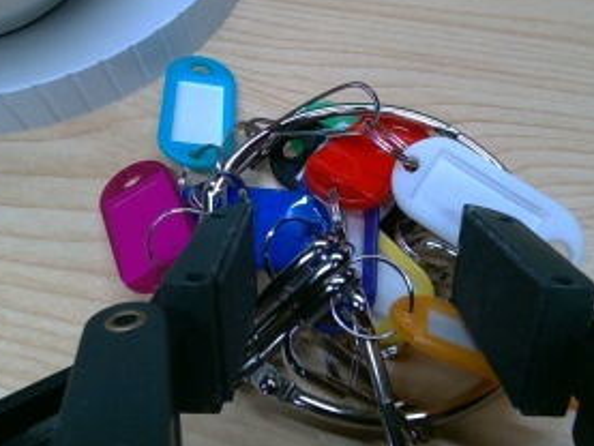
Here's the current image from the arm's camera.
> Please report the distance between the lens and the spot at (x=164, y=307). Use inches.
2.7 inches.
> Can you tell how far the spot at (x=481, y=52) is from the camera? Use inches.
6.2 inches.
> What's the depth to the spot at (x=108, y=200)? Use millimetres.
128 millimetres.
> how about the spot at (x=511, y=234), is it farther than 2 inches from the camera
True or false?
True.
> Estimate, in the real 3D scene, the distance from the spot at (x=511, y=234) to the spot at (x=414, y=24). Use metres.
0.115 metres.
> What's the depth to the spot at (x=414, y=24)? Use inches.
6.5 inches.
